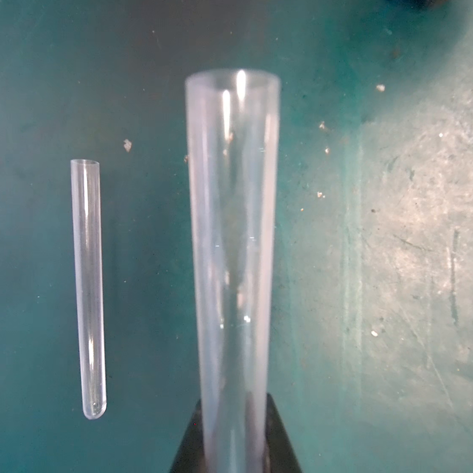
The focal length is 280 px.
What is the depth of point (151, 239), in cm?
17.0
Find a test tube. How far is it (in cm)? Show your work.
Location: (85, 178)
Opposite edges: (84, 160), (94, 418)
Size in pixels = √((94 - 84)² + (418 - 160)²) = 258 px
True size ≈ 15.6 cm
Distance = focal length · true size / size in pixels = 280 · 15.6 / 258 = 16.9 cm
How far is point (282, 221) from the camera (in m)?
0.154
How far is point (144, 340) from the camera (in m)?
0.176
